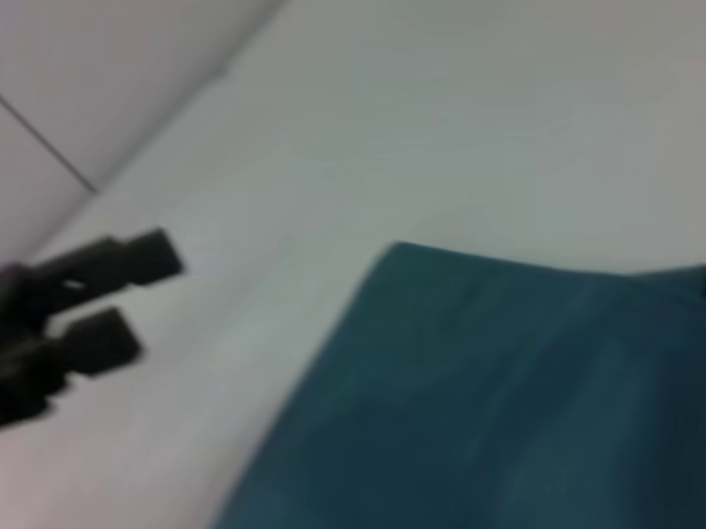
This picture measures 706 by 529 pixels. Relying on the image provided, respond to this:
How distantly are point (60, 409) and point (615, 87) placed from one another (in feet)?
1.253

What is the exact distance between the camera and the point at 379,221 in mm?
453

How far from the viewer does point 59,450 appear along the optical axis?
485 millimetres

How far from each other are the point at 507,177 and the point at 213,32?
486 mm

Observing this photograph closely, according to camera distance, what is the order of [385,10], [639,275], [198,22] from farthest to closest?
1. [198,22]
2. [385,10]
3. [639,275]

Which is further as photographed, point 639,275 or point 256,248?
point 256,248

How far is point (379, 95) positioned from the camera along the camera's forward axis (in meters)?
0.566

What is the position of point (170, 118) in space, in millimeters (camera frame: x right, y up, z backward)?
(-177, 142, -798)

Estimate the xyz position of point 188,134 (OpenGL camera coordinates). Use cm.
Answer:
(-15.1, 12.0, -75.1)

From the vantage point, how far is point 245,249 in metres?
0.525

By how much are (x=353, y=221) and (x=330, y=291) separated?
0.055 meters

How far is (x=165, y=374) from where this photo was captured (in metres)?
0.476

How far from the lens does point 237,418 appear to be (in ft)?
1.331

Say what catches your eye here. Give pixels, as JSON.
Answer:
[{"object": "blue shirt", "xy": [539, 431]}]

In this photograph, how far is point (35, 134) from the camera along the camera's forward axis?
724 mm

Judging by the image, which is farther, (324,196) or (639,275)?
(324,196)

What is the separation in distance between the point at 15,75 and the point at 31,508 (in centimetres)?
39.9

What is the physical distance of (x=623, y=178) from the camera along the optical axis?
357mm
